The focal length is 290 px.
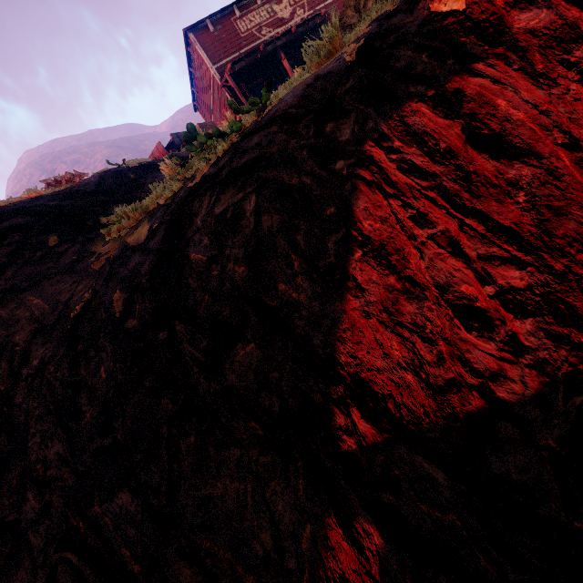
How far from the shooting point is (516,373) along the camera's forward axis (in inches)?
69.4

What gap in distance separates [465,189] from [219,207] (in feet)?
7.09

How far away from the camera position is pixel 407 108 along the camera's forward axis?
7.35 ft

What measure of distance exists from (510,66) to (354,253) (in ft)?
5.45

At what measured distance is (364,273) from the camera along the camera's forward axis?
7.22 feet

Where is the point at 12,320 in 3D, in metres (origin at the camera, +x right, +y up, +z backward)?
(-3.82, -0.39, -3.99)

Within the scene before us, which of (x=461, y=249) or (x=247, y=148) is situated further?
(x=247, y=148)

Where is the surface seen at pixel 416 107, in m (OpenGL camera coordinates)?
(0.96, 1.41, -2.22)

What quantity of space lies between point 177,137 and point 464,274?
13860 millimetres

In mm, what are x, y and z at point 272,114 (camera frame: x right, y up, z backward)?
(-201, 1905, -3135)

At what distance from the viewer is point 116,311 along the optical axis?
3410 millimetres

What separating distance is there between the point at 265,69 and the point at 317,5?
203 inches

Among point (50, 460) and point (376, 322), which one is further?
point (50, 460)

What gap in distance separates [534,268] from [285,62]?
18.1 meters

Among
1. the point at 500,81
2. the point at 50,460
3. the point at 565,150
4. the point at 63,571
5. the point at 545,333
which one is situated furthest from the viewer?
the point at 50,460

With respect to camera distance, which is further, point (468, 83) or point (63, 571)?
point (63, 571)

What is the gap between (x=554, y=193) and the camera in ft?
6.04

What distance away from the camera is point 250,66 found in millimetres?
16391

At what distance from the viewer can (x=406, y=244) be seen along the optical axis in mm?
2105

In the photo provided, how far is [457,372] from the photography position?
6.16 ft

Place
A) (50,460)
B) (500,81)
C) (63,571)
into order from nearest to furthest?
(500,81) < (63,571) < (50,460)

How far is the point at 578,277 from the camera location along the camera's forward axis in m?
1.74

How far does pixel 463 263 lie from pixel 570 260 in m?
0.57
